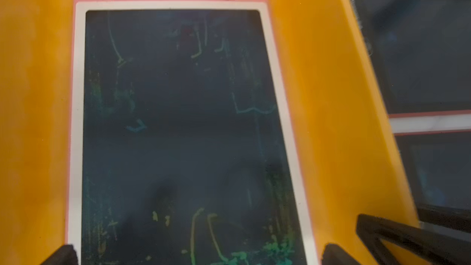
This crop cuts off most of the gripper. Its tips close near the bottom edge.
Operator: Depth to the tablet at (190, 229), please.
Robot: 0.189 m.
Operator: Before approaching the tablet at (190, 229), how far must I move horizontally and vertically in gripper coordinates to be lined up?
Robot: Left: 0.008 m, down: 0.067 m.
